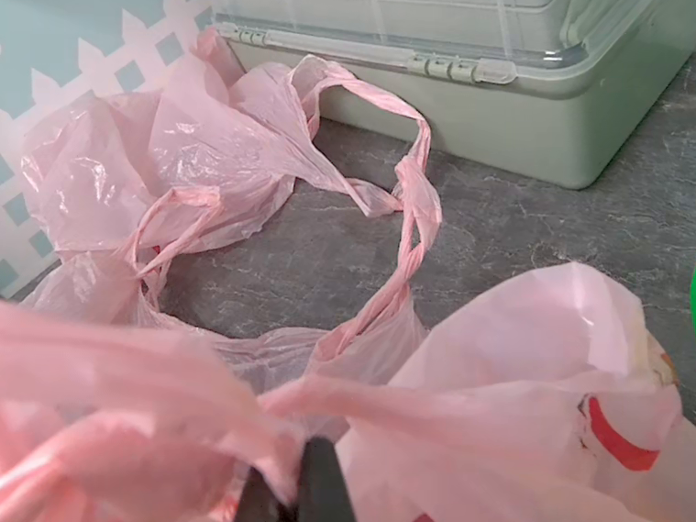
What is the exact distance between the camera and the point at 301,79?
21.64 inches

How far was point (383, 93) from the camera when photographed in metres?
0.507

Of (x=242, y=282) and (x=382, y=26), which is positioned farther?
(x=242, y=282)

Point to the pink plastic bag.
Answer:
(562,481)

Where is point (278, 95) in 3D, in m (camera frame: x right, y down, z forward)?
(-0.067, -0.145, 0.555)

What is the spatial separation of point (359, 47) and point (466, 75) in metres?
0.112

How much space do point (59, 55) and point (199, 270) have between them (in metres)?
0.297

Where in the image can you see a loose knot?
(229,434)

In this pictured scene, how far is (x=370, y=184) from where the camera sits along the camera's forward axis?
1.674 ft

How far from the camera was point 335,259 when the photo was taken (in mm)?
506

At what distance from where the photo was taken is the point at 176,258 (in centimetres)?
57.3

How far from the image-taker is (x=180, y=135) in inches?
23.24

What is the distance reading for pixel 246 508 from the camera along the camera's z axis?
0.280 ft

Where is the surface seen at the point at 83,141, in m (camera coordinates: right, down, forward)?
(-0.253, -0.107, 0.555)

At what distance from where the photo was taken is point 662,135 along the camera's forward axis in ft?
1.585

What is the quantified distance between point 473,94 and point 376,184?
0.430 feet

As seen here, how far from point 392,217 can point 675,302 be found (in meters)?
0.207

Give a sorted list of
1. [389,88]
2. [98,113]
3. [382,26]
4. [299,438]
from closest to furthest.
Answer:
[299,438]
[382,26]
[389,88]
[98,113]

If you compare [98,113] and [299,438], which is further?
[98,113]
